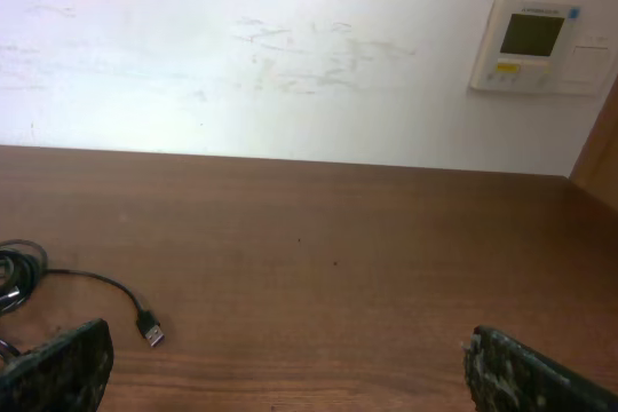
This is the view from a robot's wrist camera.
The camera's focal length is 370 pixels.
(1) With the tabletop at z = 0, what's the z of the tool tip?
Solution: I'd estimate 0.168 m.
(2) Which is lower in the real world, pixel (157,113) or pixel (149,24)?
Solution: Pixel (157,113) is lower.
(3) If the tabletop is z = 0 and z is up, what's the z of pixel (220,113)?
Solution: It's 0.072 m up.
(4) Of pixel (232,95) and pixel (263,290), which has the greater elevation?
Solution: Pixel (232,95) is higher.
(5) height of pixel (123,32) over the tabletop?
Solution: Its height is 0.178 m.
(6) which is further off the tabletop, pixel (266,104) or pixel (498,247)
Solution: Pixel (266,104) is higher.
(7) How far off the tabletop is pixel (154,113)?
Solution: Its height is 0.066 m.
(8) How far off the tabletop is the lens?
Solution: It's 0.245 m up.
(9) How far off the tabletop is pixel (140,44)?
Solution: Its height is 0.164 m.
